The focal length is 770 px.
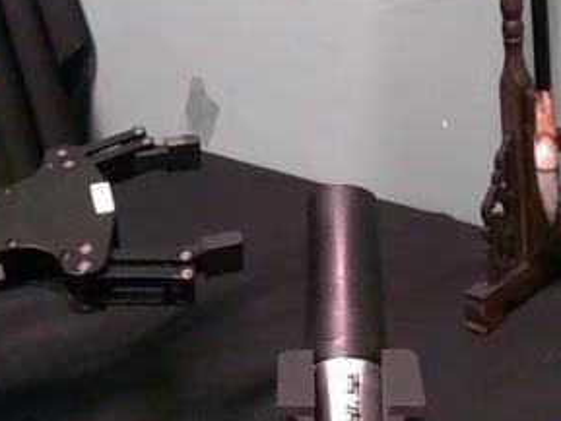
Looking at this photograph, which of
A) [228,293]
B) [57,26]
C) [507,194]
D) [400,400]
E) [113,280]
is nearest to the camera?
[400,400]

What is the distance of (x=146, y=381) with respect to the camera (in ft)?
1.472

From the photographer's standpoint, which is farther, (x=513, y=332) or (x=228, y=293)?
(x=228, y=293)

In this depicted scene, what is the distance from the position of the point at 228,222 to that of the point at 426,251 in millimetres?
178

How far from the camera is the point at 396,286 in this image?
49.6cm

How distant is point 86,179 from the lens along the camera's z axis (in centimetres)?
35.3

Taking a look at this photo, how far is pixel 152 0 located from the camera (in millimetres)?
815

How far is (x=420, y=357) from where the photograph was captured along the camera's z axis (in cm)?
42.4

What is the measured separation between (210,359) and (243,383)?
0.033 meters

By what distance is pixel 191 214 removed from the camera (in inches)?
26.13

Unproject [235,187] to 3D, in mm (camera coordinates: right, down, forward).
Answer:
(-40, -23, 706)

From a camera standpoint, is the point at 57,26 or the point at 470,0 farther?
the point at 57,26

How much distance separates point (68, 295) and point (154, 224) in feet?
1.055

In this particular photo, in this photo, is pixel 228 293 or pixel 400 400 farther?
pixel 228 293

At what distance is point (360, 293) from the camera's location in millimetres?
164

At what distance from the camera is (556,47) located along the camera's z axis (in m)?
0.453

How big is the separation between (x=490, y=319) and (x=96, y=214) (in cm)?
22.6

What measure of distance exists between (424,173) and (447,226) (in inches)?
1.96

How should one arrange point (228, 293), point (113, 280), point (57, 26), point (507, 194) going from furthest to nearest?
1. point (57, 26)
2. point (228, 293)
3. point (507, 194)
4. point (113, 280)

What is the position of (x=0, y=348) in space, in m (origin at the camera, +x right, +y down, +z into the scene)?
(-0.179, 0.087, 0.509)

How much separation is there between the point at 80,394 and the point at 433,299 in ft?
0.701

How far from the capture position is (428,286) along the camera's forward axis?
489 millimetres

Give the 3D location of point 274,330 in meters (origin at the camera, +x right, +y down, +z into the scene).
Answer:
(-0.003, 0.072, 0.473)
